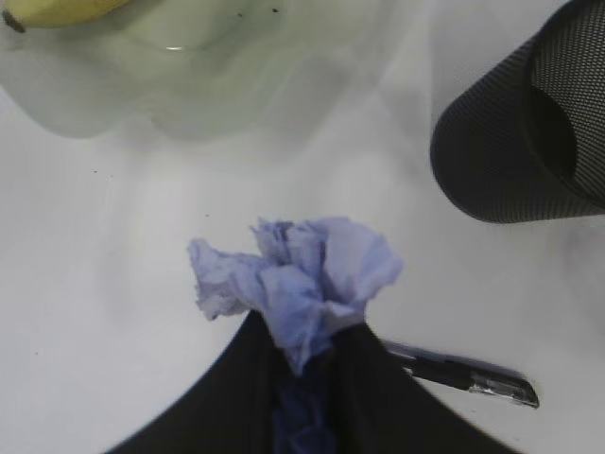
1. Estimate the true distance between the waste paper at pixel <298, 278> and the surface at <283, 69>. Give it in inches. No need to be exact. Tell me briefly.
7 inches
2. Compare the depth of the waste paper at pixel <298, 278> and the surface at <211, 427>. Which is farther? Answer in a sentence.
It's the waste paper at pixel <298, 278>.
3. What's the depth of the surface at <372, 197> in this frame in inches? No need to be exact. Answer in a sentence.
That's 10 inches.
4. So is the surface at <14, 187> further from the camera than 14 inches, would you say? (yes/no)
No.
